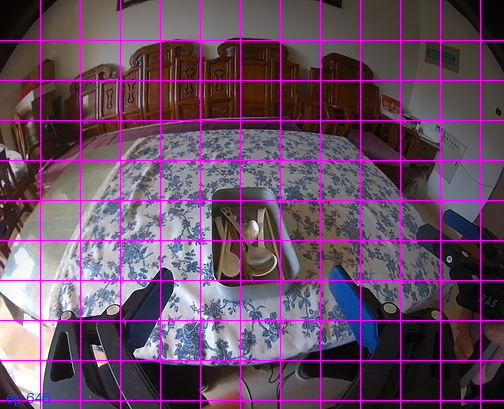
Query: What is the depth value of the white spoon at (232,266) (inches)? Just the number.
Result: 11.2
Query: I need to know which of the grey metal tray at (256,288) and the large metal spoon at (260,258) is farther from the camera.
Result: large metal spoon
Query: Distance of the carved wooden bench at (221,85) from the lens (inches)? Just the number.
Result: 46.1
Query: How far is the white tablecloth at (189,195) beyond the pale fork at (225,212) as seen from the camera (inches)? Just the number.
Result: 2.6
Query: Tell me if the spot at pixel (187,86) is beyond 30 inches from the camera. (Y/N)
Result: Y.
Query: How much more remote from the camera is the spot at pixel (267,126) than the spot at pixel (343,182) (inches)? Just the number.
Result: 24.4
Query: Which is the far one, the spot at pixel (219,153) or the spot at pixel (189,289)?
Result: spot at pixel (219,153)
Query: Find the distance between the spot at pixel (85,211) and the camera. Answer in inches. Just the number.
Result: 15.1
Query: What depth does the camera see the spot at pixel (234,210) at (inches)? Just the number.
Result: 16.2
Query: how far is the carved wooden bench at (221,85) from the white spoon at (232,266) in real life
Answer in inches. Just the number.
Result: 53.5
